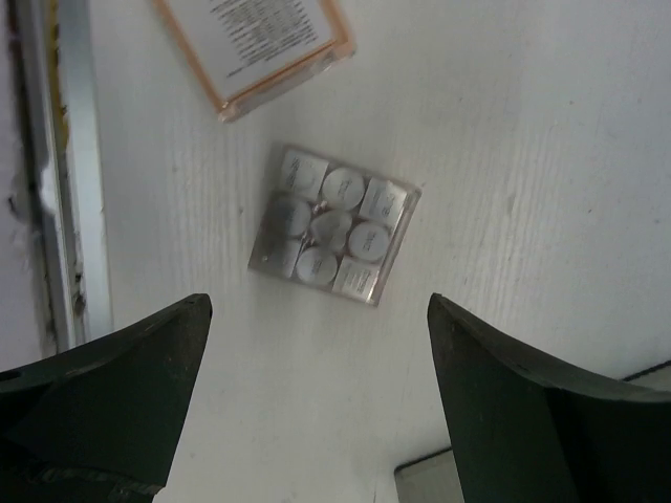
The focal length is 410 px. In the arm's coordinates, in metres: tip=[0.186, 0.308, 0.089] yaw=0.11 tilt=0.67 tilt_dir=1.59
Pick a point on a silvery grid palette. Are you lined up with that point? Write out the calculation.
Silvery grid palette: at (333, 225)
Where the gripper would land, going straight down: (315, 262)
Error right in the picture ≈ 0.010 m
Error up in the picture ≈ 0.020 m
Picture right, in the arm's axes = (cos(yaw), sin(yaw)) = (cos(0.11), sin(0.11)) = (0.994, 0.110)
Picture up, in the arm's axes = (-sin(yaw), cos(yaw)) = (-0.110, 0.994)
Move = error right · picture right + error up · picture up = 0.010 · (0.994, 0.110) + 0.020 · (-0.110, 0.994) = (0.008, 0.021) m
Target = tip + move = (0.186, 0.308) + (0.008, 0.021) = (0.194, 0.329) m
Distance to move = √(0.008² + 0.021²) = 0.022 m
Lined up (within 0.02 m)? 0.022 ≥ 0.02, so no
